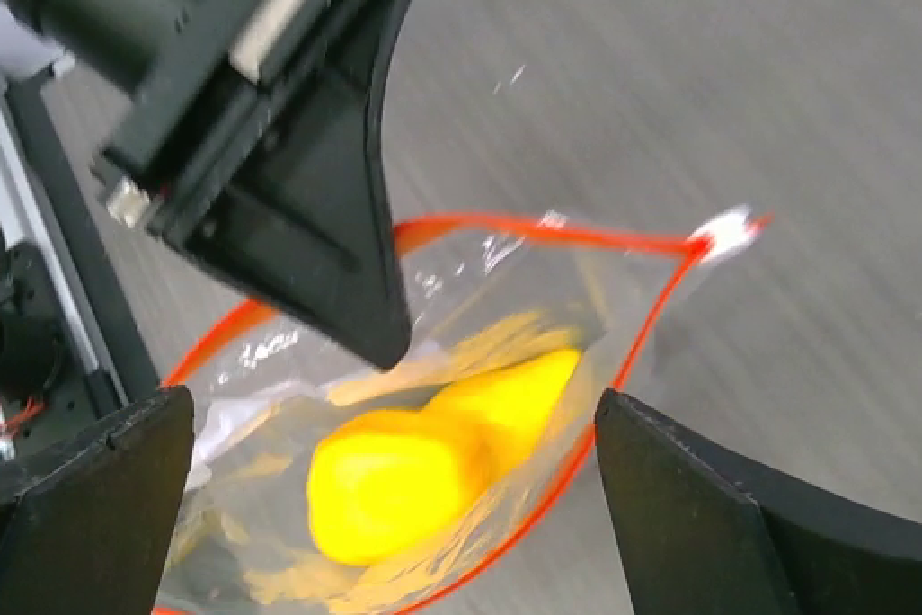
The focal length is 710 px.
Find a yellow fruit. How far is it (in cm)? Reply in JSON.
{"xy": [394, 475], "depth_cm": 34.3}
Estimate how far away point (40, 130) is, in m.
0.60
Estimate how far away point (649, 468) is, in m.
0.12
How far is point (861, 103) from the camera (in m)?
0.44
